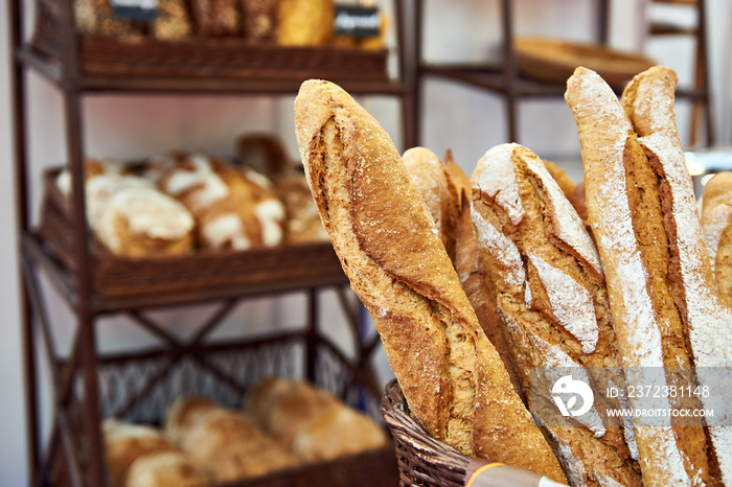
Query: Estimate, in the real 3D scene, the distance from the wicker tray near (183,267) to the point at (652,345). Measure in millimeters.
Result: Approx. 846 millimeters
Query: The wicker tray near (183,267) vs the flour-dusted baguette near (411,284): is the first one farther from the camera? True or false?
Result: True
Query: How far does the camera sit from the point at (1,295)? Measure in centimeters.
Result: Approx. 194.6 centimeters
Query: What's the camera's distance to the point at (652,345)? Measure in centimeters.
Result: Approx. 98.5 centimeters
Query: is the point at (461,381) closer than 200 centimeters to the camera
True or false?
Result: True
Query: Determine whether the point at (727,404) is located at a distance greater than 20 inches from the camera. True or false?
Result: True
